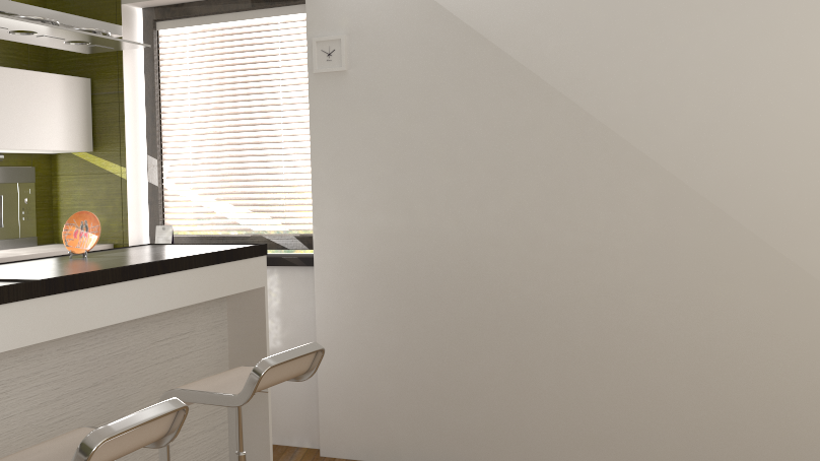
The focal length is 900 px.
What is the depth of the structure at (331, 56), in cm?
457.2
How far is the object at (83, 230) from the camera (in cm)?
374.4
